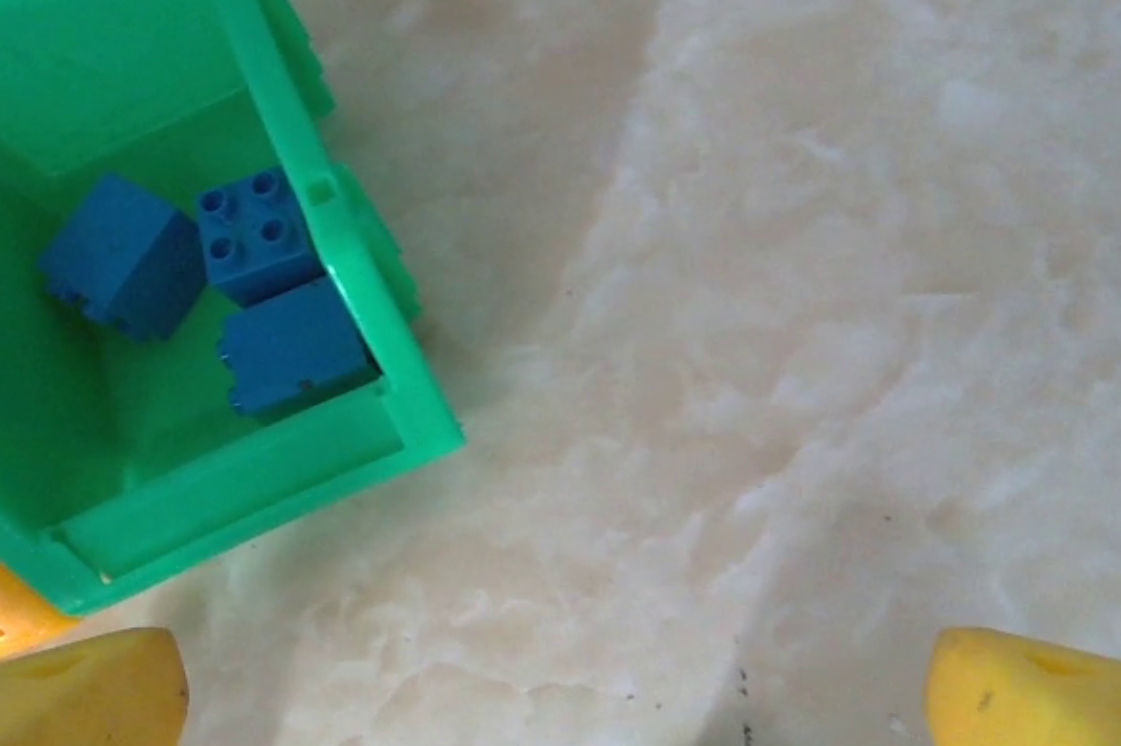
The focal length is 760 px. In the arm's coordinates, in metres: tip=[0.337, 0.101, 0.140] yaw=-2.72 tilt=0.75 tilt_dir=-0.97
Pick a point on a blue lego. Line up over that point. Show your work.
Blue lego: at (123, 261)
Going straight down, the gripper lands at: (624, 630)
Offset right in the picture ≈ -0.149 m
Offset up in the picture ≈ 0.108 m
Picture right, in the arm's axes = (cos(yaw), sin(yaw)) = (cos(-2.72), sin(-2.72)) = (-0.912, -0.409)
Picture up, in the arm's axes = (-sin(yaw), cos(yaw)) = (0.409, -0.912)
Move = offset right × picture right + offset up × picture up = -0.149 × (-0.912, -0.409) + 0.108 × (0.409, -0.912) = (0.180, -0.038) m
New position = tip + move = (0.337, 0.101) + (0.180, -0.038) = (0.517, 0.063) m
Length of the move = √(0.180² + (-0.038)²) = 0.184 m
Already lined up (within 0.02 m)? 0.184 ≥ 0.02, so no
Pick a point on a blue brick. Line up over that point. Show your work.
Blue brick: at (289, 347)
Going straight down, the gripper lands at: (624, 630)
Offset right in the picture ≈ -0.091 m
Offset up in the picture ≈ 0.078 m
Picture right, in the arm's axes = (cos(yaw), sin(yaw)) = (cos(-2.72), sin(-2.72)) = (-0.912, -0.409)
Picture up, in the arm's axes = (-sin(yaw), cos(yaw)) = (0.409, -0.912)
Move = offset right × picture right + offset up × picture up = -0.091 × (-0.912, -0.409) + 0.078 × (0.409, -0.912) = (0.115, -0.034) m
New position = tip + move = (0.337, 0.101) + (0.115, -0.034) = (0.452, 0.067) m
Length of the move = √(0.115² + (-0.034)²) = 0.120 m
Already lined up (within 0.02 m)? 0.120 ≥ 0.02, so no
